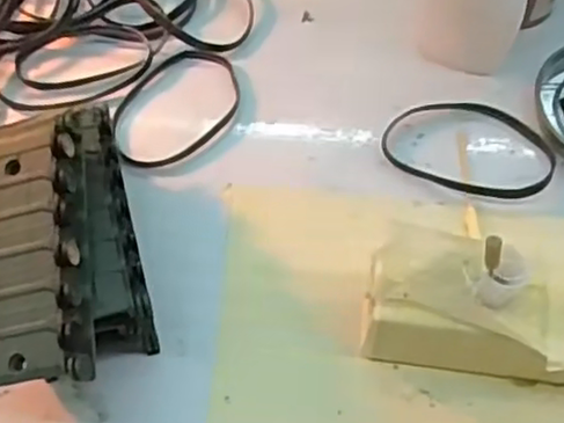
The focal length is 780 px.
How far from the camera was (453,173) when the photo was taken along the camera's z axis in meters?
0.323

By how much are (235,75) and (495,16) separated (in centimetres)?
11.6

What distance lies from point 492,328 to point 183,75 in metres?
0.184

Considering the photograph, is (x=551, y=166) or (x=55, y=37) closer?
(x=551, y=166)

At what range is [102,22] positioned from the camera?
1.220 feet

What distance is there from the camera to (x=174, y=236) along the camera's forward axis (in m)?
0.307

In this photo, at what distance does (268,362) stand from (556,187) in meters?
0.139

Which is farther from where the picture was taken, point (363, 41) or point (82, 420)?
point (363, 41)

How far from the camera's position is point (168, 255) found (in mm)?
301

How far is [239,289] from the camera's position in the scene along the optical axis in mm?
296

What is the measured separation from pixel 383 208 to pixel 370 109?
0.053m

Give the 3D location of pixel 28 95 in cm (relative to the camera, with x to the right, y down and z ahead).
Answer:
(-11.6, -5.3, 35.2)

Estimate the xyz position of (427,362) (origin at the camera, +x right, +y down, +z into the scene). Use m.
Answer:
(0.052, 0.053, 0.277)

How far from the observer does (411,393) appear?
272 mm

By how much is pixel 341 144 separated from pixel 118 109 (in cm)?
9.9

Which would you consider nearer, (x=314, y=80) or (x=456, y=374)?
(x=456, y=374)

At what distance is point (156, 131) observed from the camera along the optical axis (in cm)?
33.5

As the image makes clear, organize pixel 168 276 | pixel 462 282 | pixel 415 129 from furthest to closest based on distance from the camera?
pixel 415 129 → pixel 168 276 → pixel 462 282

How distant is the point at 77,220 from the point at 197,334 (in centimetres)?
6.5

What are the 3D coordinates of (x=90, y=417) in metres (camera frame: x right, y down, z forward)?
(-0.066, 0.072, 0.267)

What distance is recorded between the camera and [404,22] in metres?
0.375

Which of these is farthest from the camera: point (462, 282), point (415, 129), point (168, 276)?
point (415, 129)

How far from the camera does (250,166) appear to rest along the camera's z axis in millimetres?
328
